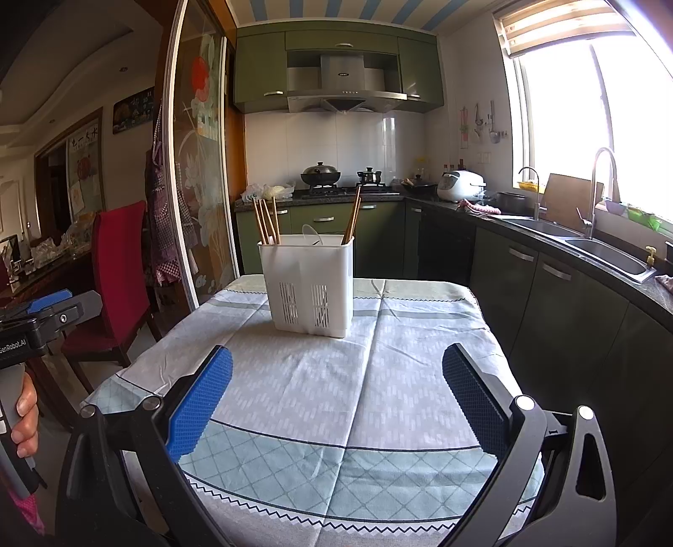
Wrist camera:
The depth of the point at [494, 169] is 143.9 cm.
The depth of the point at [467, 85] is 141.2 cm.
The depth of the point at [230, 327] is 45.3 cm.
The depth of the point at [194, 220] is 108.3 cm.
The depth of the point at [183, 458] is 19.9 cm.
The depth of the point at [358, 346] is 39.0 cm.
